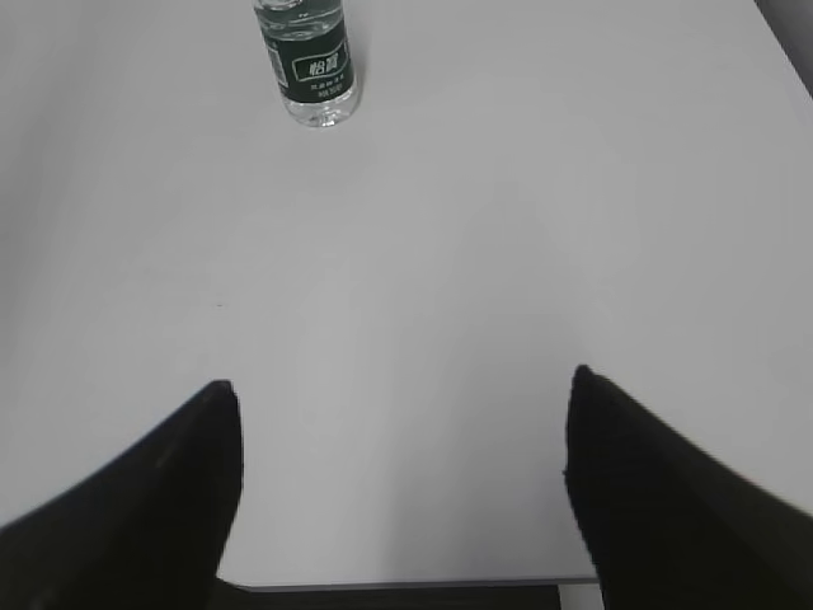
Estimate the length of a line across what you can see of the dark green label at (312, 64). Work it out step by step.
Actual size ≈ 5.5 cm
Opposite edges: (275, 72), (350, 57)
Apparent size = √((350 - 275)² + (72 - 57)²) = 76 px
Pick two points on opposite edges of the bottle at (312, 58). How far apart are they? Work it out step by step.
Actual size ≈ 5.5 cm
Opposite edges: (273, 66), (348, 51)
Apparent size = √((348 - 273)² + (66 - 51)²) = 76 px
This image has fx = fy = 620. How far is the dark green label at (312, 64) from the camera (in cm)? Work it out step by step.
Distance = focal length × actual size / apparent size = 620 × 5.5 / 76 = 44.9 cm
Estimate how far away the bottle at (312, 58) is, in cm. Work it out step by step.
Distance = focal length × actual size / apparent size = 620 × 5.5 / 76 = 44.9 cm
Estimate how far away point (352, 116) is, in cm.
49.8
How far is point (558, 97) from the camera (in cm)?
49.7
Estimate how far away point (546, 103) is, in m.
0.493
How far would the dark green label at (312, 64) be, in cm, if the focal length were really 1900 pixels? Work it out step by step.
Distance = focal length × actual size / apparent size = 1900 × 5.5 / 76 = 137.5 cm
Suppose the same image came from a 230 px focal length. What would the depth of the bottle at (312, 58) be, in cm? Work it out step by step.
Distance = focal length × actual size / apparent size = 230 × 5.5 / 76 = 16.6 cm
